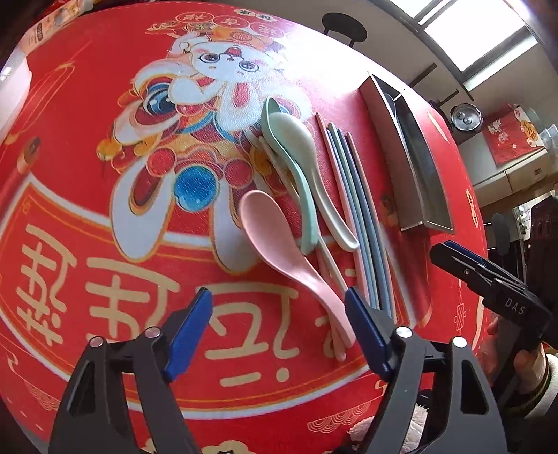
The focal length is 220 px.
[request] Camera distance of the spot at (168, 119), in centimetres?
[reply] 15.7 centimetres
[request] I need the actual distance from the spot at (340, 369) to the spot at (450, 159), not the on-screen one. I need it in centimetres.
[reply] 58.1 centimetres
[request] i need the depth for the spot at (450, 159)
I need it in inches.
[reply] 16.3 inches
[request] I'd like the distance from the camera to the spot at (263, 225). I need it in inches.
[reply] 5.8 inches
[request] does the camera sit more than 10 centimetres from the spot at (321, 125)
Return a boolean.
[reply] true
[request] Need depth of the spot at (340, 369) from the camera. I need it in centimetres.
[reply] 15.4 centimetres
